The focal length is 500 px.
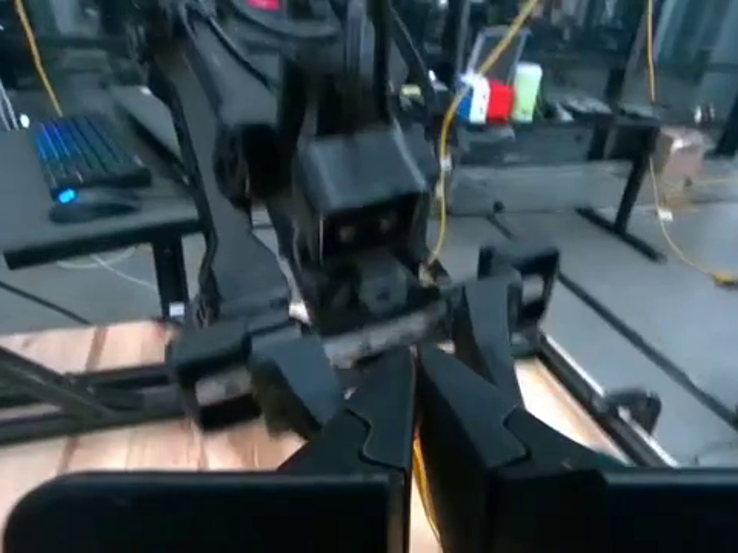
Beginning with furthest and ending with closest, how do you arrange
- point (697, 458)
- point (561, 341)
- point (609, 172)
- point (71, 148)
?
1. point (609, 172)
2. point (561, 341)
3. point (697, 458)
4. point (71, 148)

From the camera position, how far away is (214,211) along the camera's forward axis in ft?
1.558

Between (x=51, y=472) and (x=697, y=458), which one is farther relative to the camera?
(x=697, y=458)

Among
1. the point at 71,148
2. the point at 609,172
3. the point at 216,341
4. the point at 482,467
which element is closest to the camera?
the point at 482,467

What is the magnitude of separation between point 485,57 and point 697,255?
1813 mm

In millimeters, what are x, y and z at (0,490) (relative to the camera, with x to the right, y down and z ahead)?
(-319, 186, 428)

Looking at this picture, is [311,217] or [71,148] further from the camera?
[71,148]

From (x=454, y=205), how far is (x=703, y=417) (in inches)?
80.96

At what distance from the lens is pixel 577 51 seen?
148.70 inches

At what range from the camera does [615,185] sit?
4074mm

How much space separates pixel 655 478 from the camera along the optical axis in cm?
3.5

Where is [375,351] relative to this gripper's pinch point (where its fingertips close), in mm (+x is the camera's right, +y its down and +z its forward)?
(-8, 15, 117)

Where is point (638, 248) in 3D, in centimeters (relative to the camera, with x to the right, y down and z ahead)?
(165.5, -17.4, 302.6)

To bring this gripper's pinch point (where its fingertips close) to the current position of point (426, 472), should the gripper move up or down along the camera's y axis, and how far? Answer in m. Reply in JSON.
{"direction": "down", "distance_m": 0.017}

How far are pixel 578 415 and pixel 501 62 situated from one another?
2.074 metres

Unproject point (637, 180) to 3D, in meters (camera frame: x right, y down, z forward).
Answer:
(1.639, -0.587, 3.012)

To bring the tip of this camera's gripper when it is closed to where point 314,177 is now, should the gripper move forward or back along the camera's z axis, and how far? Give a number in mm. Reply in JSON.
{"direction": "forward", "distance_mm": 82}

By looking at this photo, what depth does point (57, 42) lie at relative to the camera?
3248 millimetres

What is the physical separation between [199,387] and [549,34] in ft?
13.714

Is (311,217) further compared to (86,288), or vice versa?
(86,288)

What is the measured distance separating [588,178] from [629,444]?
13.420ft

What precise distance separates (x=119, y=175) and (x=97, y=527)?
0.905 metres

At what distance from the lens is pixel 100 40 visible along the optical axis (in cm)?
332.8

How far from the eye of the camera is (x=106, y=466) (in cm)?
45.8

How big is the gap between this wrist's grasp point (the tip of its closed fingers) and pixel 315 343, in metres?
0.092

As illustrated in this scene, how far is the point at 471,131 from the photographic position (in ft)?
7.286

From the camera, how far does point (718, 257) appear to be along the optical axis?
9.697 feet
